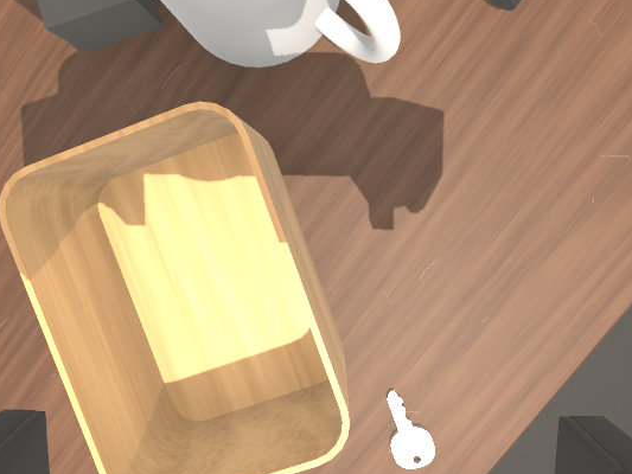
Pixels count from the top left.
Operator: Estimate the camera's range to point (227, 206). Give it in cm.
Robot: 26.9
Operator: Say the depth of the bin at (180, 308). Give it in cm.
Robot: 27.4
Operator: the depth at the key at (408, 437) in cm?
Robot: 27.7
